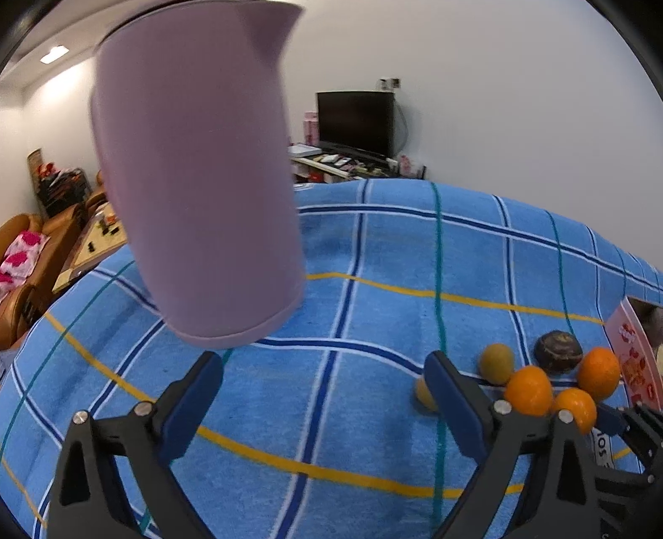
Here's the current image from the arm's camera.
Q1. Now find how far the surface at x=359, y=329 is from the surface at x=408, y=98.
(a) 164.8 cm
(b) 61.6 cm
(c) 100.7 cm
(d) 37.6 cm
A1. (a)

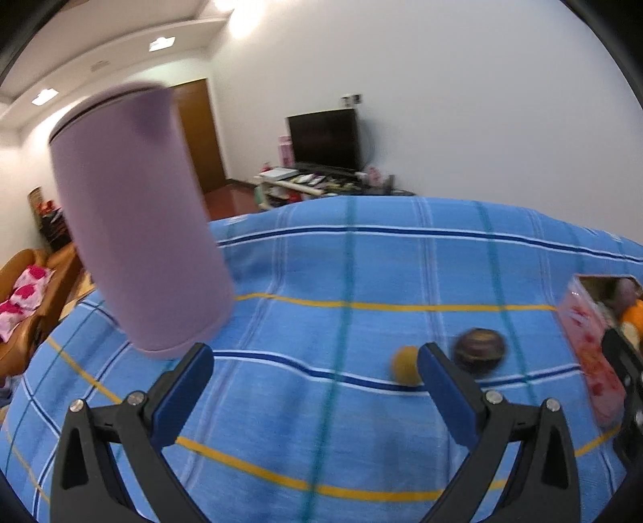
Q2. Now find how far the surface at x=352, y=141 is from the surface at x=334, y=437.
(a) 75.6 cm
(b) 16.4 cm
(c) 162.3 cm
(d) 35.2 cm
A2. (c)

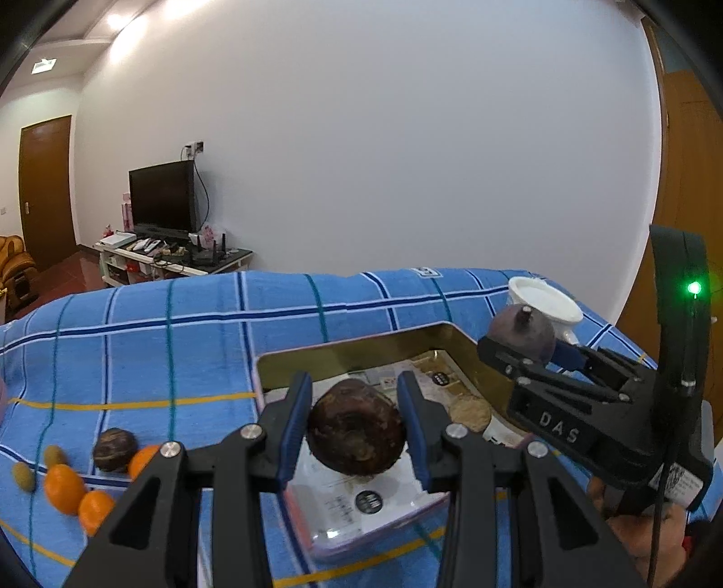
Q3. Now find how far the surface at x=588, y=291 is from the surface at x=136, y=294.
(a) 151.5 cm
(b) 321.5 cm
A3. (a)

